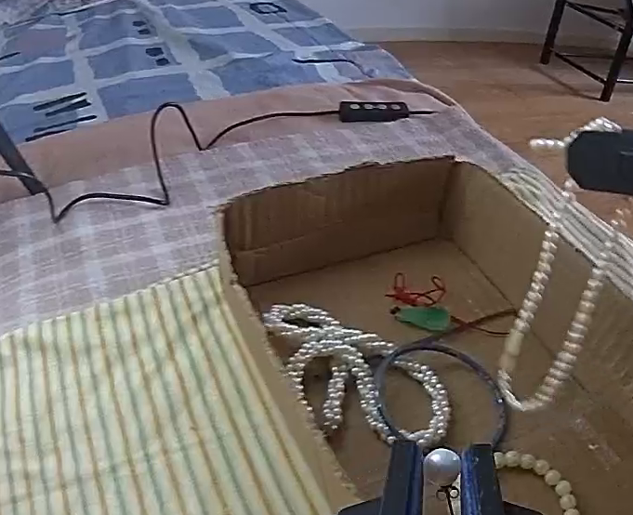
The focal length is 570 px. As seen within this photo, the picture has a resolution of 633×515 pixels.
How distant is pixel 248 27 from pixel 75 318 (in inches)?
26.48

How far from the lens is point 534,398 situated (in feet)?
0.929

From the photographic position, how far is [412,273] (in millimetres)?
354

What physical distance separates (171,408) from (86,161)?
0.281 m

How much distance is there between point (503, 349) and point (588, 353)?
49mm

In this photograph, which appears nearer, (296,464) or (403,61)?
(296,464)

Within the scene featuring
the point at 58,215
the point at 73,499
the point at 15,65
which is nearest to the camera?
the point at 73,499

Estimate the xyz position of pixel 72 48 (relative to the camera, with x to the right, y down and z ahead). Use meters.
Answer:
(-0.385, -0.319, 0.783)

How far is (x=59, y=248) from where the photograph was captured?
37.8 centimetres

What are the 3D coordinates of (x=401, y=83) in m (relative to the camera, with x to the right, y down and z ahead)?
(0.092, -0.204, 0.644)

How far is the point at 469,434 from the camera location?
0.265 meters

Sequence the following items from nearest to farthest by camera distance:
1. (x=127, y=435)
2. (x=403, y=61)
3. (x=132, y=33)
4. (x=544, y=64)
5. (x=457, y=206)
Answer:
(x=127, y=435), (x=457, y=206), (x=132, y=33), (x=403, y=61), (x=544, y=64)

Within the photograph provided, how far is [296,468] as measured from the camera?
25.4 centimetres

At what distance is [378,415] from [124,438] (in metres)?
0.127

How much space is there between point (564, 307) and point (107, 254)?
29.5cm

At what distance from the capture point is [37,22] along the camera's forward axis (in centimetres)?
89.6

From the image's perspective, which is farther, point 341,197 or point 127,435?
point 341,197

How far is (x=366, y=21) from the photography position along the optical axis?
1.769 meters

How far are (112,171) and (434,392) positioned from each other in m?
0.324

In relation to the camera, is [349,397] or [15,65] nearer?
[349,397]

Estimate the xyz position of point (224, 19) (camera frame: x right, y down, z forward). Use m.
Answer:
(-0.166, -0.393, 0.893)

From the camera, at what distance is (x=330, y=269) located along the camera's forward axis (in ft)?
1.168

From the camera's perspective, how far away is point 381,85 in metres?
0.639
